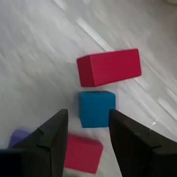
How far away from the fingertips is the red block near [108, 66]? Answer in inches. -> 2.3 in.
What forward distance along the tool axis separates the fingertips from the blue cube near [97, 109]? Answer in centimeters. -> 2.9 cm.
